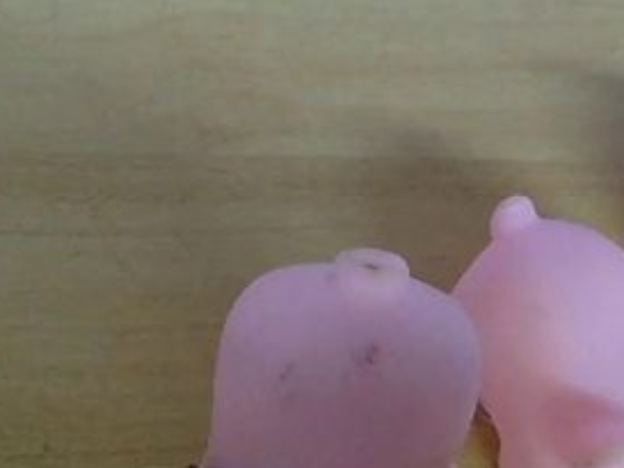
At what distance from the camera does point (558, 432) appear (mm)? 116
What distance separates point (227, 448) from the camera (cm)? 8.8
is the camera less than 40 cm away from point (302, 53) yep
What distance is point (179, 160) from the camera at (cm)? 14.4
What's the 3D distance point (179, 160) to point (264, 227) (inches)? 0.7
